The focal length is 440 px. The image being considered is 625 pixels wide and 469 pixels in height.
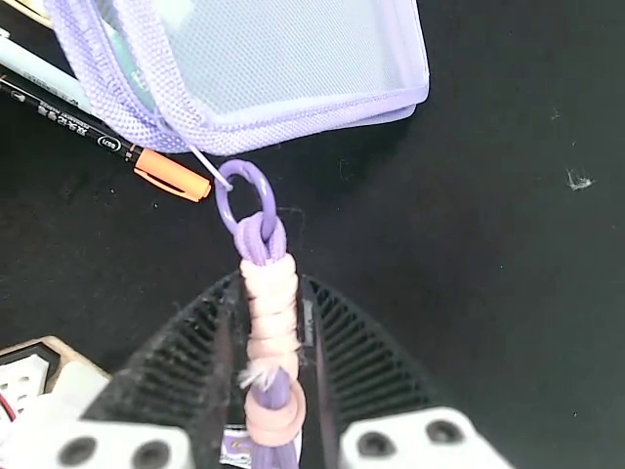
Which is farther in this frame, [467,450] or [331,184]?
[331,184]

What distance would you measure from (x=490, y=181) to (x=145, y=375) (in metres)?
0.287

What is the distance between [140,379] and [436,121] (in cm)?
26.3

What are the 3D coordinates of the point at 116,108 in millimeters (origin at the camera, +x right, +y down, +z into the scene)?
(-59, -37, 138)

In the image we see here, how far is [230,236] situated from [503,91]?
0.705 feet

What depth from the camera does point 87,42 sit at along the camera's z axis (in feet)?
0.430

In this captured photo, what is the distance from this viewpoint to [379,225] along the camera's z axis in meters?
0.295

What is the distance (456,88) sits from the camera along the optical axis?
0.302 metres

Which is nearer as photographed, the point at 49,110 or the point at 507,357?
the point at 49,110

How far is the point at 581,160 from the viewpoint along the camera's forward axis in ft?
1.108

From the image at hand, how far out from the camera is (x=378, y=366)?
3.77 inches

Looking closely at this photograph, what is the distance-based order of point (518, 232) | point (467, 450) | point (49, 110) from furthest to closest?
point (518, 232)
point (49, 110)
point (467, 450)

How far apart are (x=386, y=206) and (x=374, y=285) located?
5.4 cm

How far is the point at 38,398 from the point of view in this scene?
0.728 ft

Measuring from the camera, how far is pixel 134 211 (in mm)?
251

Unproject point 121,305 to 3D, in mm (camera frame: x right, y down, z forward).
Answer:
(-106, 44, 255)

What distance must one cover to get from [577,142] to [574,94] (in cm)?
3.5

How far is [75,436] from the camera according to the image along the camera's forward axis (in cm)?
7.4

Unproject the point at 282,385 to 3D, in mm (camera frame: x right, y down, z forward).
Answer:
(-7, 44, 124)

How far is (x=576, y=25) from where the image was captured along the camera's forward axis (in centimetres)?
32.2

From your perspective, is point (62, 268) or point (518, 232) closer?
point (62, 268)

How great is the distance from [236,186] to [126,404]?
19.1 cm

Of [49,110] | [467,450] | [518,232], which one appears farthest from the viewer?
[518,232]
